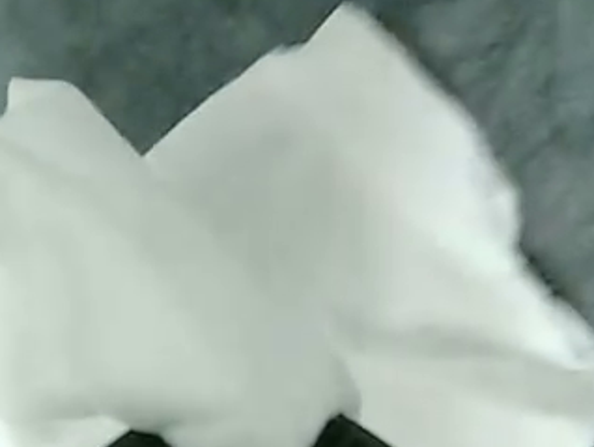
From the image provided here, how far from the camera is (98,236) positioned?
0.135 metres

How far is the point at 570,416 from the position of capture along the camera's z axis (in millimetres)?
182

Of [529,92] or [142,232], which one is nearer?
[142,232]

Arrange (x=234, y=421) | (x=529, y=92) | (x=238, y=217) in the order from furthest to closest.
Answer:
(x=529, y=92) > (x=238, y=217) > (x=234, y=421)

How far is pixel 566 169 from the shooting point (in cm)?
20.2

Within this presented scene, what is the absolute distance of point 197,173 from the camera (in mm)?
181

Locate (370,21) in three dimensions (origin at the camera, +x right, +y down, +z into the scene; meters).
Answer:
(0.018, -0.048, 0.203)

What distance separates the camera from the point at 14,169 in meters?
0.137

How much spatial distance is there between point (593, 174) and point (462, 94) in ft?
0.120

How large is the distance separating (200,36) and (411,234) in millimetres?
72

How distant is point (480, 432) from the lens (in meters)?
0.181

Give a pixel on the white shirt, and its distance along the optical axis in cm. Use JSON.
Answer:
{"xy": [266, 244], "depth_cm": 17.8}

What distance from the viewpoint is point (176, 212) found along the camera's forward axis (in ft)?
0.462

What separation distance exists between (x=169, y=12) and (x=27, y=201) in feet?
0.282

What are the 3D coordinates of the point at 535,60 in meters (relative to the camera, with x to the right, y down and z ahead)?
(0.056, -0.038, 0.201)

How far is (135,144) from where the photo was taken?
0.208m

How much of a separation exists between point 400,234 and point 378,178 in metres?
0.013
